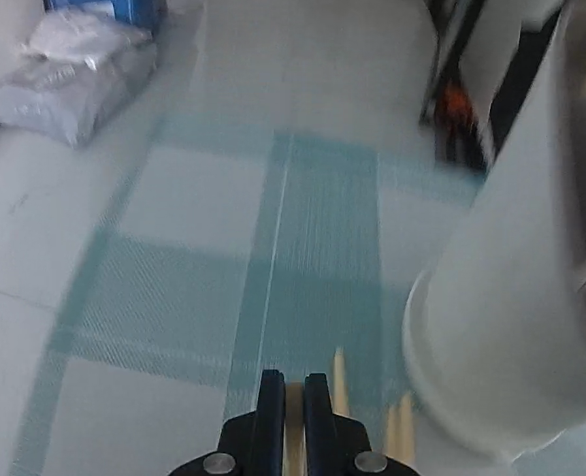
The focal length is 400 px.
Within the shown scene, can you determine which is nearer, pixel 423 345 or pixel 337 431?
pixel 337 431

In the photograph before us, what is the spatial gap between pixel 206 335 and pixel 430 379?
0.10 m

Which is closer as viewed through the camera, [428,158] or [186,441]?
[186,441]

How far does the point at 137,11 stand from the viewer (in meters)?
0.97

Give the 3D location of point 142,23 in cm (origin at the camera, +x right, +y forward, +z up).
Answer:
(-43.7, 102.2, 65.1)

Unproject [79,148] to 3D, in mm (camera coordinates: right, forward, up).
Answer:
(-489, 826, 220)

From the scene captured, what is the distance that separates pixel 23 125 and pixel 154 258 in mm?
888

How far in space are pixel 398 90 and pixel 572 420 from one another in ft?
3.90

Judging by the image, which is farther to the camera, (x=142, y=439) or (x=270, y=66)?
(x=270, y=66)

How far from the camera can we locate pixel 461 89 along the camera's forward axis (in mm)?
1073

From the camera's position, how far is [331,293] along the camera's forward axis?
207 mm

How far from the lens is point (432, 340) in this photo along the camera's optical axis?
167 mm

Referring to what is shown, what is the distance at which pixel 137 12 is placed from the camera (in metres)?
0.97

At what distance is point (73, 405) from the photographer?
14.9cm

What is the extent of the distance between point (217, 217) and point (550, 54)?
182 millimetres

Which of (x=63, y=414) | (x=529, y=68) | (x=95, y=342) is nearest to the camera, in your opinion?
(x=63, y=414)

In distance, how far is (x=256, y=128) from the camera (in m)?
0.28

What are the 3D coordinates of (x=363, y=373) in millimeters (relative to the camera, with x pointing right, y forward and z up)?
(34, 183, -64)

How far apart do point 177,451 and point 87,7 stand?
1.19 meters

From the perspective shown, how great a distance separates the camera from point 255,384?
17.1 centimetres

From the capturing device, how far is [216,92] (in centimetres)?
101.2

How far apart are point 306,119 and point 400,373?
2.892 feet

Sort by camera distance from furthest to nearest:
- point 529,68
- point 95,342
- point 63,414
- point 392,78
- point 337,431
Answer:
point 392,78
point 529,68
point 95,342
point 63,414
point 337,431
